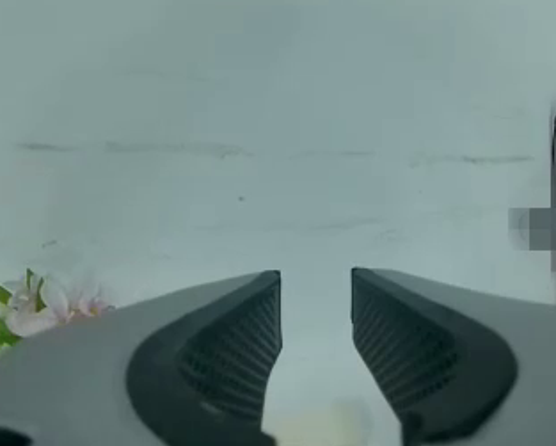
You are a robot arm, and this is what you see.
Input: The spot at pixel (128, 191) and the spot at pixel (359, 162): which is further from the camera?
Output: the spot at pixel (359, 162)
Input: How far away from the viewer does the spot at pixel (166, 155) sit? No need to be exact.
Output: 340 millimetres
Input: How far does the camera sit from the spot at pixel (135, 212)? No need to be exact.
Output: 343 millimetres
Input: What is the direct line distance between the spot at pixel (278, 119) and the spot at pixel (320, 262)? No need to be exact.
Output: 217 millimetres
